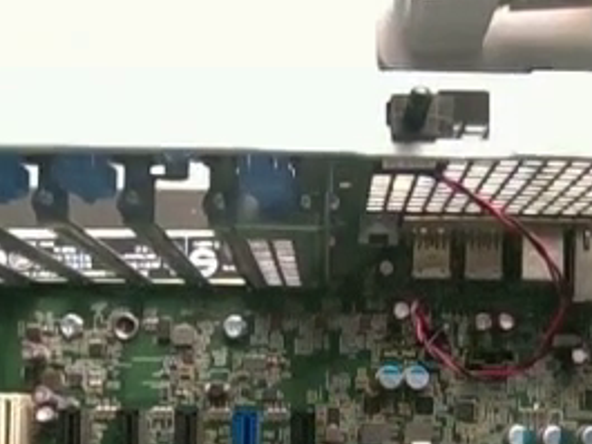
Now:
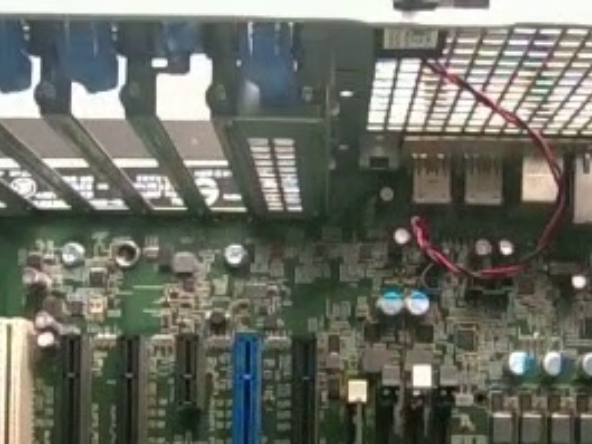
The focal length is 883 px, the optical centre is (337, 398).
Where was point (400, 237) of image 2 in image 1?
[400, 312]
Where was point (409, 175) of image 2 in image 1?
[409, 249]
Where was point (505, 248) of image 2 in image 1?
[506, 322]
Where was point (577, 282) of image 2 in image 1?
[577, 356]
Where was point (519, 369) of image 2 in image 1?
[518, 443]
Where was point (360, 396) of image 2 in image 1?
out of view
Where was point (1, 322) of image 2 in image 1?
out of view
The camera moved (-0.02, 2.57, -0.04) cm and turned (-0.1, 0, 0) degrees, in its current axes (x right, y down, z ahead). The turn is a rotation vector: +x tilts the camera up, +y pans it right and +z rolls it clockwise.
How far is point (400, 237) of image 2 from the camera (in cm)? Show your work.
Same point in image 1: (400, 312)
Lens distortion: small
With the camera's turn undone = (400, 312) rotated by (0.1, 0, 0) degrees = (400, 310)
Disparity in y = 310 − 237 = 73 px
Pixels from centre = 310 − 398 = -88 px
Depth = (focal length × move down − pixels from centre × move ahead) / disparity = (883 × 2.57 − (-88) × (-0.04)) / 73 = (2269.31 − 3.52) / 73 = 2265.79 / 73 = 31.0 cm
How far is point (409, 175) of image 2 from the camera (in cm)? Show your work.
Same point in image 1: (409, 249)
Lens distortion: small
With the camera's turn undone = (409, 249) rotated by (0.1, 0, 0) degrees = (409, 247)
Disparity in y = 247 − 175 = 72 px
Pixels from centre = 247 − 398 = -151 px
Depth = (focal length × move down − pixels from centre × move ahead) / disparity = (883 × 2.57 − (-151) × (-0.04)) / 72 = (2269.31 − 6.04) / 72 = 2263.27 / 72 = 31.4 cm
